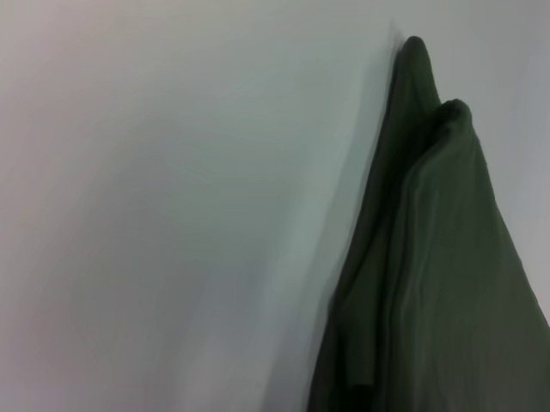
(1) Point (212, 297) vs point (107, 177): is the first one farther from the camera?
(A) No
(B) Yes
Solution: (B)
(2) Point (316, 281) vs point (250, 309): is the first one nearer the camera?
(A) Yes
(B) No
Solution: (B)
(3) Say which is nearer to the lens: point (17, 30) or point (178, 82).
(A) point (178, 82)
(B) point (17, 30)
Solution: (B)
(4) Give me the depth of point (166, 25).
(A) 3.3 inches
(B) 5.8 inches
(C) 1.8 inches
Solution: (B)
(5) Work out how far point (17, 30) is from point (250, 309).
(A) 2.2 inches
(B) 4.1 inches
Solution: (B)
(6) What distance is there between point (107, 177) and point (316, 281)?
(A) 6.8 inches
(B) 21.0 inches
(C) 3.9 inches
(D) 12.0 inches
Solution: (C)
